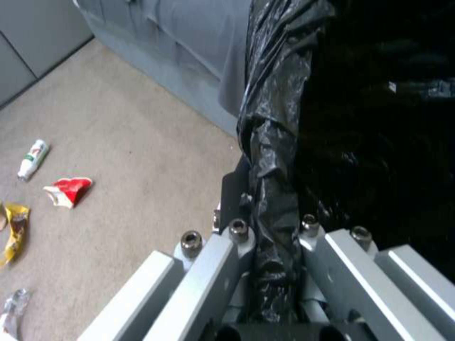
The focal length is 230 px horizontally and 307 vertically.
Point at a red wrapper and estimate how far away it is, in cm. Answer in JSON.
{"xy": [68, 190], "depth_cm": 73.7}
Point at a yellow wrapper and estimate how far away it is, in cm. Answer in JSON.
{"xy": [14, 230], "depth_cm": 73.7}
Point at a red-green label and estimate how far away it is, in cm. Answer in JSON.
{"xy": [31, 159], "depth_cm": 90.0}
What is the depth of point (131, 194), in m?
0.71
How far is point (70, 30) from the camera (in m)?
1.38
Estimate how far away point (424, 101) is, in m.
0.17
